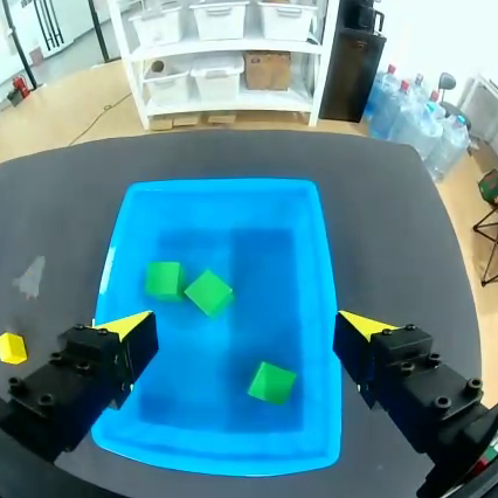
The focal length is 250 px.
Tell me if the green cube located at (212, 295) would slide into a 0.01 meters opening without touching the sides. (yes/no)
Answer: no
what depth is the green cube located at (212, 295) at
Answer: 0.195 meters
